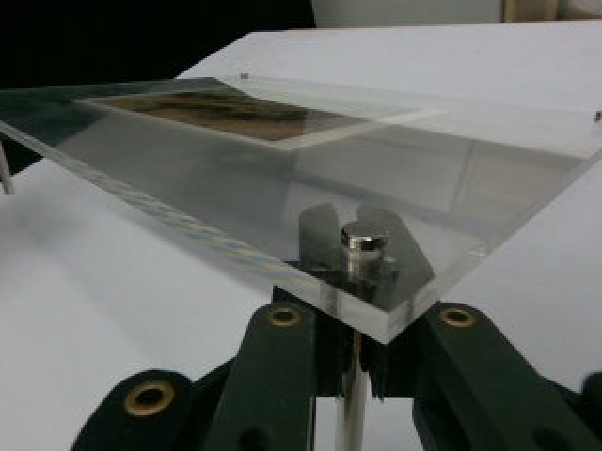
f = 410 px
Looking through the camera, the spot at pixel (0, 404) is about 0.188 meters away.
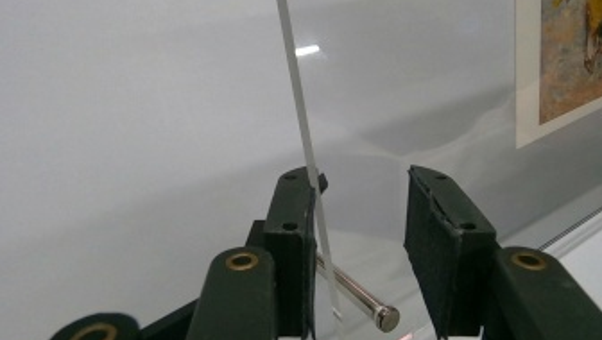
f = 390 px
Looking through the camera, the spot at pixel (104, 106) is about 0.206 meters away.
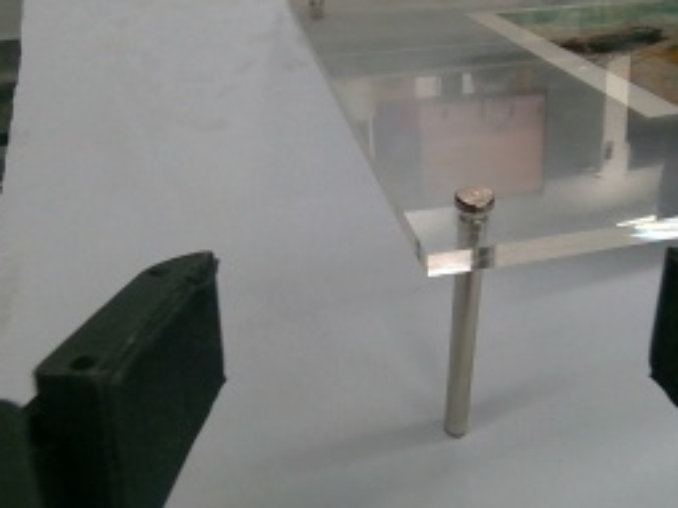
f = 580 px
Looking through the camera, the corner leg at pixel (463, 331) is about 0.136 meters away.
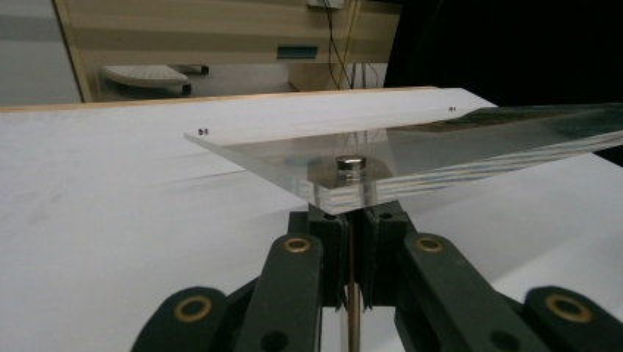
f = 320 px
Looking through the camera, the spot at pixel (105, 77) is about 1.707 meters away.
